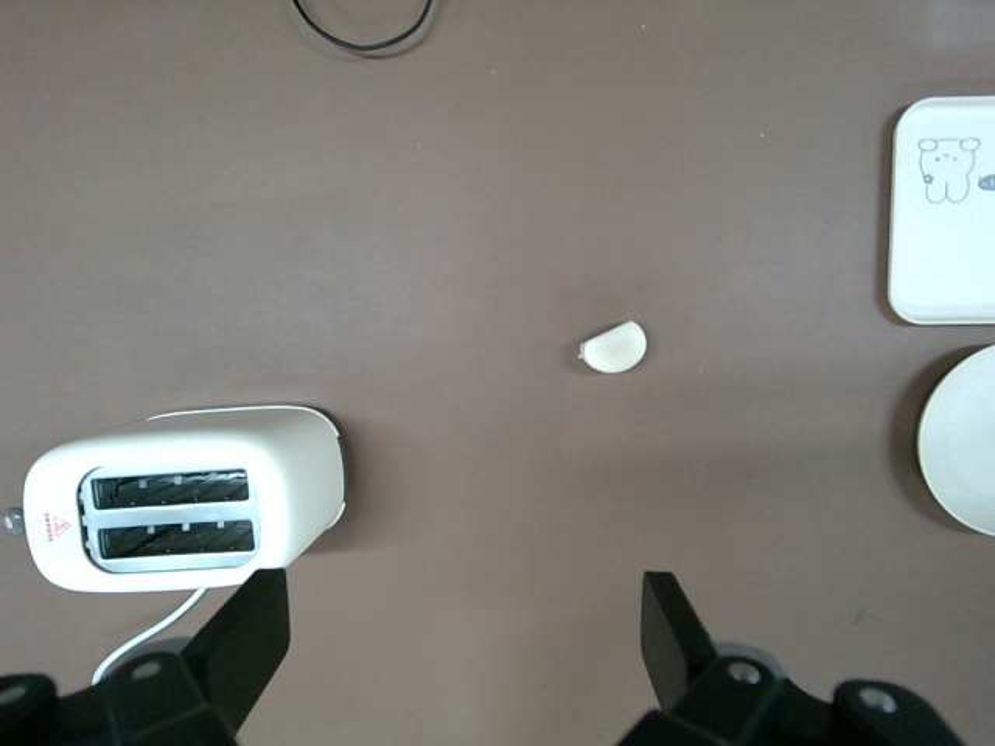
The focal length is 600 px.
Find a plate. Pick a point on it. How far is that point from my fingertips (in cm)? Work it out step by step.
Where the fingertips would meet: pixel (464, 607), depth ≈ 16.4 cm
Plate: pixel (958, 415), depth ≈ 61.8 cm
Ahead = object depth - fingertip depth = 61.8 - 16.4 = 45.4 cm
Right of the fingertips ≈ 48.3 cm
Down from the fingertips ≈ -2.5 cm
Straight-line distance = √(ahead² + right² + down²) = √(45.4² + 48.3² + (-2.5)²) = 66.3 cm
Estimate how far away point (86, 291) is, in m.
0.631
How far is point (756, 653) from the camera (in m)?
0.649
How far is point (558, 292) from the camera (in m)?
0.624
